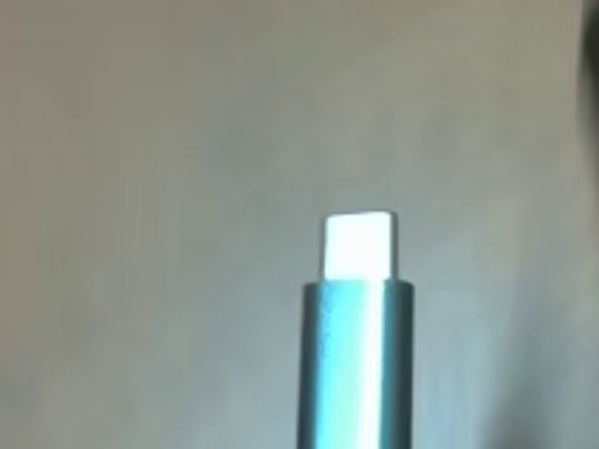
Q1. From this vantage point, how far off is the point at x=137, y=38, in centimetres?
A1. 23.5 cm

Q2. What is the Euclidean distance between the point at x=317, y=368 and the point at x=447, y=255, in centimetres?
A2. 11.6 cm

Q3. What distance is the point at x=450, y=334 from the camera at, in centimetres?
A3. 19.3 cm

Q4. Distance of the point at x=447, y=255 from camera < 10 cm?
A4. no

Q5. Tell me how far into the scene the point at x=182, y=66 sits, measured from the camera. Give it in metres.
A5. 0.229 m

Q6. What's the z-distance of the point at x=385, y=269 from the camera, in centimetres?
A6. 9.0 cm

